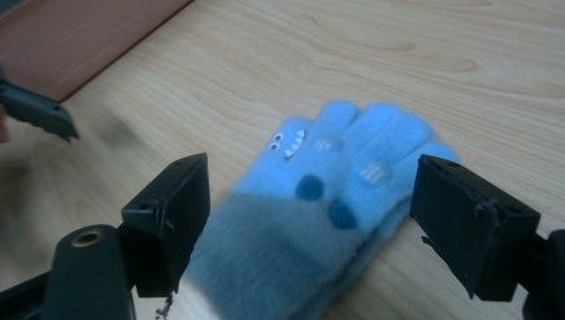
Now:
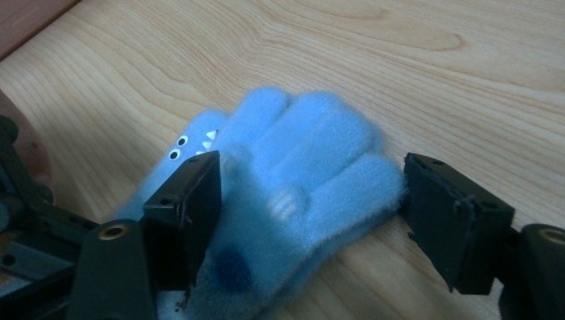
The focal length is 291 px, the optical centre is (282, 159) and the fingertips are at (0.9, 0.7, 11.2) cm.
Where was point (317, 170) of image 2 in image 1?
[394, 152]
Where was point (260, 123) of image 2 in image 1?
[341, 124]
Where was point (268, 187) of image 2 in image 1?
[359, 162]
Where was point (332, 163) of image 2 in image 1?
[404, 148]
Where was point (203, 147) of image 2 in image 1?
[296, 141]
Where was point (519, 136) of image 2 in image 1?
[527, 128]
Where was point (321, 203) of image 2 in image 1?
[401, 176]
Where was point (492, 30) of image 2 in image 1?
[496, 56]
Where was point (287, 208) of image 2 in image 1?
[377, 175]
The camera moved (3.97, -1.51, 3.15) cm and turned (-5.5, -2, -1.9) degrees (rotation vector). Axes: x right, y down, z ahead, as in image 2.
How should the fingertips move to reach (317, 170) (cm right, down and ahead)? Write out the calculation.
Same point in image 1: (394, 152)
Lens distortion: small
Corrected for the turn = (394, 152) rotated by (5.5, 2, 1.9) degrees = (407, 128)
Disparity in x = 407 - 317 = 90 px
Pixels from centre = 407 - 282 = 125 px
Depth = (focal length · move right - pixels from centre · move ahead) / disparity = (291 · 3.97 - 125 · 3.15) / 90 = (1155.27 - 393.75) / 90 = 761.52 / 90 = 8.5 cm
Right of the camera = (x - centre x) · depth / focal length = (317 - 282) · 8.5 / 291 = 1.0 cm
Down from the camera = (y - centre y) · depth / focal length = (170 - 159) · 8.5 / 291 = 0.3 cm
From the fingertips = (right, down, depth) - fingertips = (1.0, 0.3, 8.5) - (0.9, 0.7, 11.2) = (0.1, -0.4, -2.7) cm
Between the fingers? maybe
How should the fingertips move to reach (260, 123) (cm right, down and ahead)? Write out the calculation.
Same point in image 1: (341, 124)
Lens distortion: small
Corrected for the turn = (341, 124) rotated by (5.5, 2, 1.9) degrees = (354, 97)
Disparity in x = 354 - 260 = 94 px
Pixels from centre = 354 - 282 = 72 px
Depth = (focal length · move right - pixels from centre · move ahead) / disparity = (291 · 3.97 - 72 · 3.15) / 94 = (1155.27 - 226.8) / 94 = 928.47 / 94 = 9.9 cm
Right of the camera = (x - centre x) · depth / focal length = (260 - 282) · 9.9 / 291 = -0.7 cm
Down from the camera = (y - centre y) · depth / focal length = (123 - 159) · 9.9 / 291 = -1.2 cm
From the fingertips = (right, down, depth) - fingertips = (-0.7, -1.2, 9.9) - (0.9, 0.7, 11.2) = (-1.6, -1.9, -1.3) cm
Between the fingers? no
